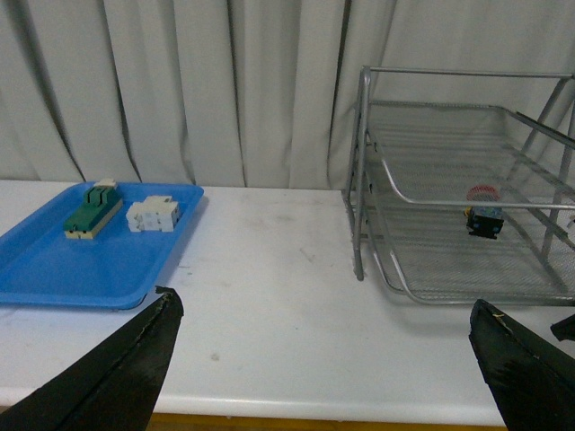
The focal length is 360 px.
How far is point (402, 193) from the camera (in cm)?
37.3
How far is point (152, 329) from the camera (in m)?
0.082
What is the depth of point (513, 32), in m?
0.565
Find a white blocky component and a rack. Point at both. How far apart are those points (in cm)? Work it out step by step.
White blocky component: at (156, 213), depth ≈ 58.4 cm
Rack: at (496, 145), depth ≈ 66.8 cm
Difference across the image ≈ 61.9 cm
Depth difference = 66.8 − 58.4 = 8.4 cm
Total distance = √(difference across the image² + depth difference²) = √(61.9² + 8.4²) = 62.5 cm
